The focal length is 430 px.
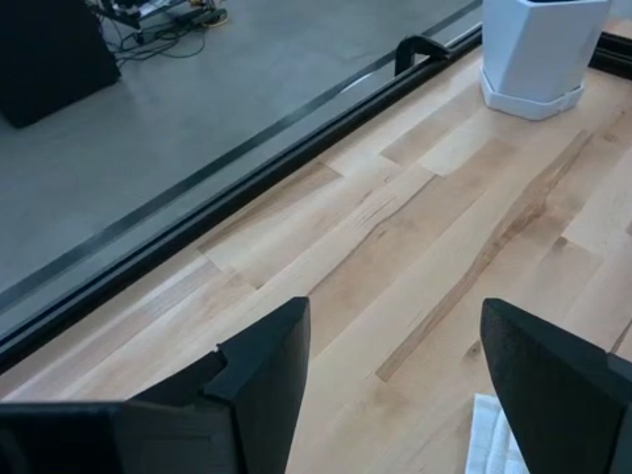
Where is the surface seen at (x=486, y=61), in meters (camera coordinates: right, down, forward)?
(0.219, -0.226, 0.528)

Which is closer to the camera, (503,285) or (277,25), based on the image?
(503,285)

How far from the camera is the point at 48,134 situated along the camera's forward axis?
2.395 meters

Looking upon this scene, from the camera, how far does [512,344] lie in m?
0.084

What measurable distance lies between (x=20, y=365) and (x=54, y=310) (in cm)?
5.0

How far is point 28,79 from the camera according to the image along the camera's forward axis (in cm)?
230.8

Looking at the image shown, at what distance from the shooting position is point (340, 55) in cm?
260.8

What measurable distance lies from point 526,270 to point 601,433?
0.346 m

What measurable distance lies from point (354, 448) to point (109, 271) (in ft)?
0.906

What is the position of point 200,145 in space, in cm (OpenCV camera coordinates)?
(-56.2, -45.1, 217.0)

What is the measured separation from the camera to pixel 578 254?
374 mm

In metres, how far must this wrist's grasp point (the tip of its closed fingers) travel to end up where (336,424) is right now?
0.232

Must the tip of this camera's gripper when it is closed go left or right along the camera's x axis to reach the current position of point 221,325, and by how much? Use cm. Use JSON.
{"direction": "left", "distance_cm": 10.1}

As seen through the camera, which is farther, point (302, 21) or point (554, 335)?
point (302, 21)

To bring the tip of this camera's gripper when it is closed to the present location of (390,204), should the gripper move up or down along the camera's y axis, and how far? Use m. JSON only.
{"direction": "up", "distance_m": 0.054}

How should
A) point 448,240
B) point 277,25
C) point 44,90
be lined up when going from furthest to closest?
point 277,25
point 44,90
point 448,240

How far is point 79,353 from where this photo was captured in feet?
1.246

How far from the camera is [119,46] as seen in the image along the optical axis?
2.918m

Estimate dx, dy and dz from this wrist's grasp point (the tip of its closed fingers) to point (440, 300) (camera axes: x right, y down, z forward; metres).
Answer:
(0.088, 0.036, 0.255)

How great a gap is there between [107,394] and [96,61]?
259.8 cm

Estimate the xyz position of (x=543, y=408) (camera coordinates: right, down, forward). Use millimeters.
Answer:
(42, 32, 74)

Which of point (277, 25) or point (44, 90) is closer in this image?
point (44, 90)

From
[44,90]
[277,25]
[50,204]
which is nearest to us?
[50,204]

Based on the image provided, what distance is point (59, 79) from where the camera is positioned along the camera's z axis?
239.9cm

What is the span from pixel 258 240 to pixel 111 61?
2551mm

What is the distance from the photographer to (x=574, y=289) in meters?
0.351

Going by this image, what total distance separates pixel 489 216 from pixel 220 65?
2600 mm
